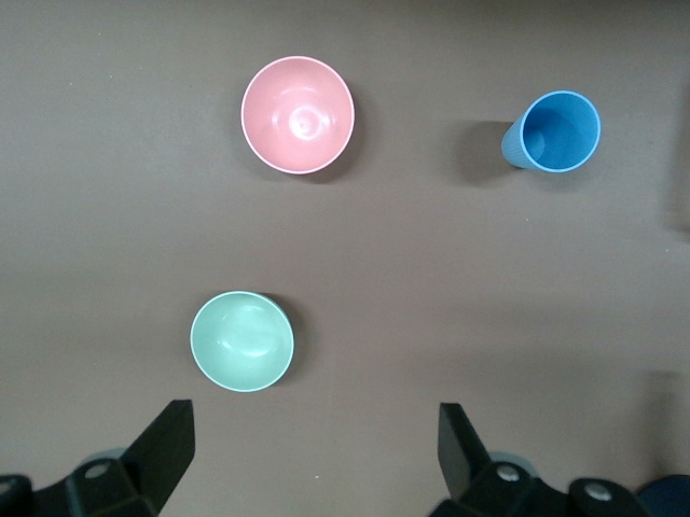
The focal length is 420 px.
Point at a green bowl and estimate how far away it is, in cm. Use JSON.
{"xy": [243, 339], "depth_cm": 58.8}
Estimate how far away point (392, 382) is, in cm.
58.9
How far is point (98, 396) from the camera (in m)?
0.614
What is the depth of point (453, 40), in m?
0.524
